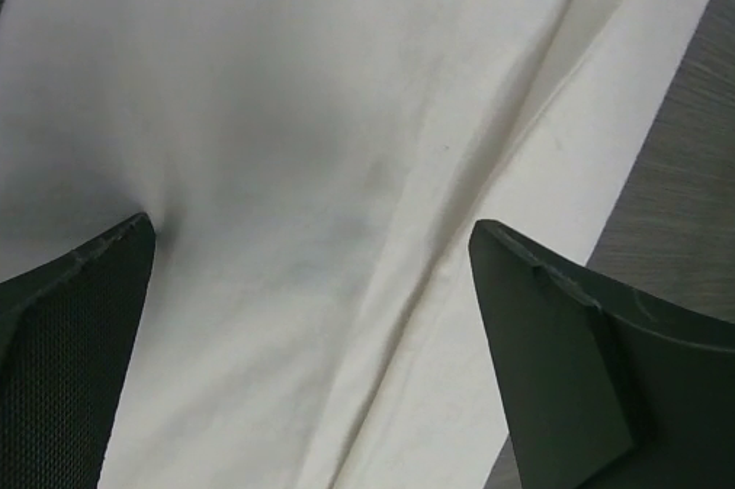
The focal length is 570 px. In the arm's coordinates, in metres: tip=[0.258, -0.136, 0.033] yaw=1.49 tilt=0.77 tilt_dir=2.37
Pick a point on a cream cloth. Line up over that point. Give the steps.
Cream cloth: pixel (298, 71)
Spot straight below the gripper: (274, 202)
Gap right in the picture ≈ 0.008 m
Gap up in the picture ≈ 0.038 m
Picture right, in the arm's axes = (cos(yaw), sin(yaw)) = (cos(1.49), sin(1.49)) = (0.081, 0.997)
Picture up, in the arm's axes = (-sin(yaw), cos(yaw)) = (-0.997, 0.081)
Move = gap right × picture right + gap up × picture up = 0.008 × (0.081, 0.997) + 0.038 × (-0.997, 0.081) = (-0.037, 0.011) m
Goal = tip + move = (0.258, -0.136) + (-0.037, 0.011) = (0.221, -0.125) m
Length of the move = √((-0.037)² + 0.011²) = 0.039 m
Lined up already (within 0.02 m)? 0.039 ≥ 0.02, so no
